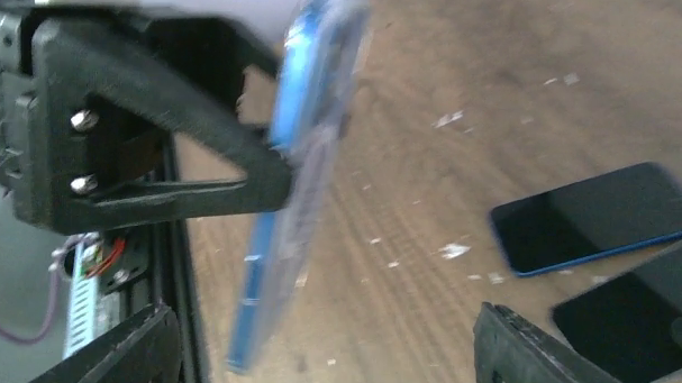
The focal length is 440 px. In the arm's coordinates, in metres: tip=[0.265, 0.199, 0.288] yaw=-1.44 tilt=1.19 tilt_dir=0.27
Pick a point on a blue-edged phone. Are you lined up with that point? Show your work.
Blue-edged phone: at (626, 209)
Going straight down, the gripper lands: below the picture
Gap right in the picture ~ 0.167 m
Gap up in the picture ~ 0.178 m
Picture right, in the arm's axes = (cos(yaw), sin(yaw)) = (cos(-1.44), sin(-1.44)) = (0.130, -0.991)
Picture up, in the arm's axes = (-sin(yaw), cos(yaw)) = (0.991, 0.130)
Move = gap right * picture right + gap up * picture up = 0.167 * (0.130, -0.991) + 0.178 * (0.991, 0.130) = (0.198, -0.142) m
Target = tip + move = (0.265, 0.199) + (0.198, -0.142) = (0.463, 0.057) m
Distance to move = sqrt(0.198**2 + (-0.142)**2) = 0.244 m
Lined up (within 0.02 m)? 0.244 >= 0.02, so no
